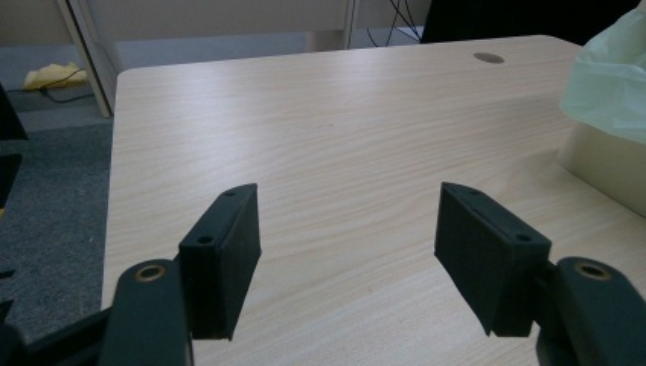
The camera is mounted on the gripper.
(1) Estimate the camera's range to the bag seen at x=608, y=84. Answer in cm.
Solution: 21.0 cm
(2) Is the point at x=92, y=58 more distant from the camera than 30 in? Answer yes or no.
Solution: Yes
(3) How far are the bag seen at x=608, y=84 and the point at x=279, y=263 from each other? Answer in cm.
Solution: 24.0 cm
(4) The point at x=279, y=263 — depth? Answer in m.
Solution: 0.212 m
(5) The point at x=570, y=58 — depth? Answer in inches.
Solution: 22.5 in
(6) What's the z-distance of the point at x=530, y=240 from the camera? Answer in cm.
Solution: 6.9 cm
